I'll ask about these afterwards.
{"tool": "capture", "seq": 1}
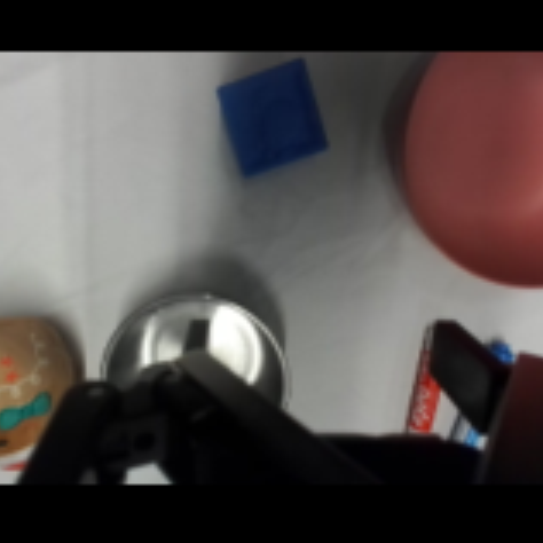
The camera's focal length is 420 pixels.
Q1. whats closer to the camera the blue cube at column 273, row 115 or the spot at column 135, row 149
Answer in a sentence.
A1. The blue cube at column 273, row 115 is in front.

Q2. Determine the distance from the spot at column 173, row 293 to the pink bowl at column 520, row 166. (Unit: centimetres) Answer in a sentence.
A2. I get 27.4cm.

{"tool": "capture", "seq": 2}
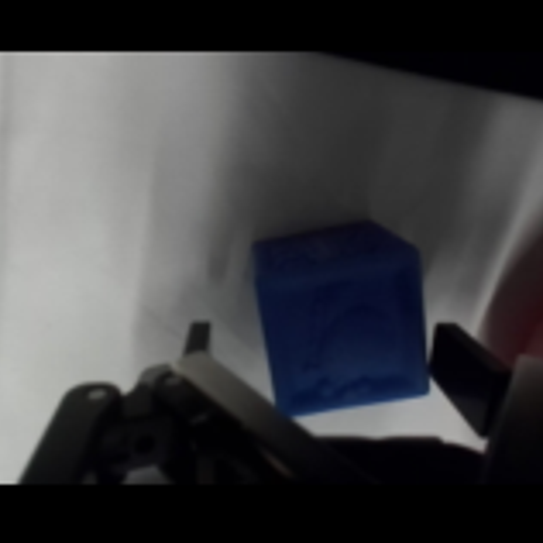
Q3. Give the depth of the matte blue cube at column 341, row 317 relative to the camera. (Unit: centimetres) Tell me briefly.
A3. About 14.7cm.

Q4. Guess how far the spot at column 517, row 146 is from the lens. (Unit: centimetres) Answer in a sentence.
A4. The camera is 18.3cm from the spot at column 517, row 146.

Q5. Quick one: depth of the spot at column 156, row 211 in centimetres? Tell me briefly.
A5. About 17.9cm.

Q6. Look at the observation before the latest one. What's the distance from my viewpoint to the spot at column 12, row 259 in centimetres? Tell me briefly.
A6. 30.9cm from the camera.

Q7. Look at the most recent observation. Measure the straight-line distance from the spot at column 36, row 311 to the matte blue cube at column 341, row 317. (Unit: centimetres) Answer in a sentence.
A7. They're about 14.1cm apart.

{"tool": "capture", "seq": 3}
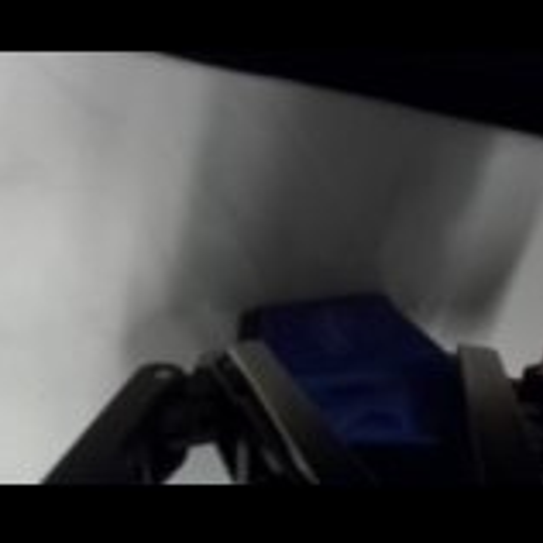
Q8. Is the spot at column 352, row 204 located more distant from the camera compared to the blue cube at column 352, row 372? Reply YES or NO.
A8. YES.

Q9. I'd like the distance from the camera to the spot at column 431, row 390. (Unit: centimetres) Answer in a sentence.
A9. Its depth is about 11.7cm.

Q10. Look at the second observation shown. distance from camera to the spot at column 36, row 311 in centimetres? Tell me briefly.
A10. 18.7cm, roughly.

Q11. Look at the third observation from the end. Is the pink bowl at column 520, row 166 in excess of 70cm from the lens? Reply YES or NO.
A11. NO.

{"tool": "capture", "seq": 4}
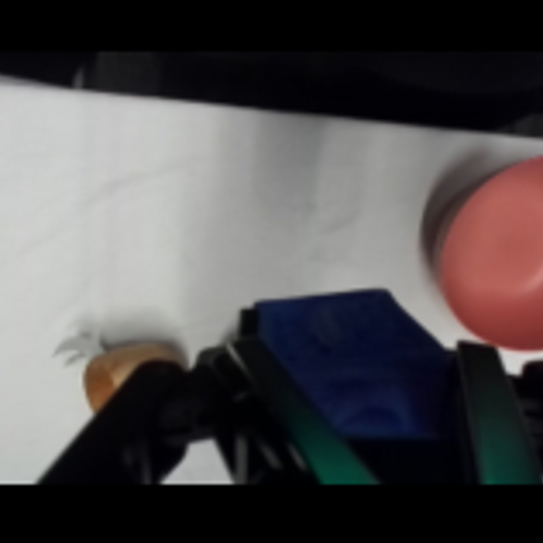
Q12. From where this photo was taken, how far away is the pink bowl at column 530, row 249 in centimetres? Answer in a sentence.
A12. That's 43.6cm.

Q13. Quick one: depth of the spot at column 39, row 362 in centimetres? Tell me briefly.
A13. Estimated at 44.6cm.

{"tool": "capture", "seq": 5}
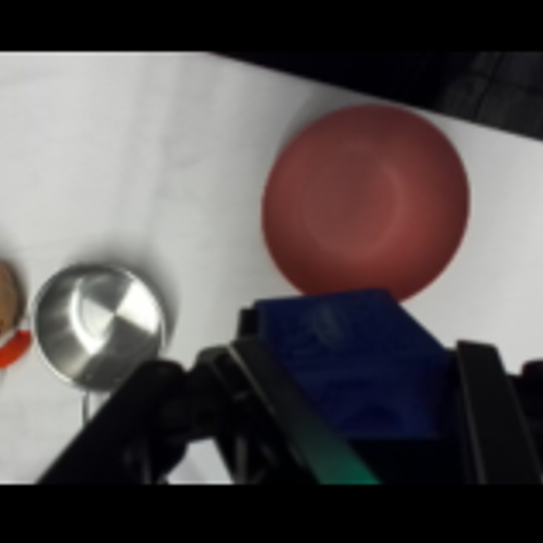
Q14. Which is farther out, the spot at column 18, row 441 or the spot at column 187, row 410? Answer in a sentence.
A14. The spot at column 18, row 441 sits farther back.

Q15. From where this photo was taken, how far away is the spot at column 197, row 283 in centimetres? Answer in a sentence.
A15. It's roughly 43.2cm from the lens.

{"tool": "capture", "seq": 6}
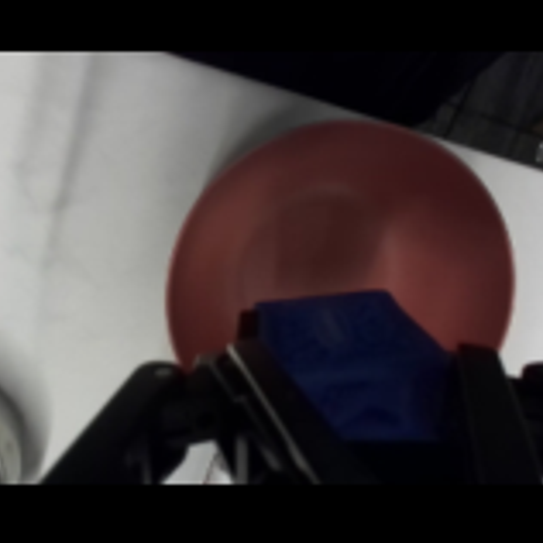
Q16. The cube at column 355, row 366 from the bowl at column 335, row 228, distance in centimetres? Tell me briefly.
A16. approx 15.0cm

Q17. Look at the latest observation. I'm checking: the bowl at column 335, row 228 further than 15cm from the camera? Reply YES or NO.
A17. YES.

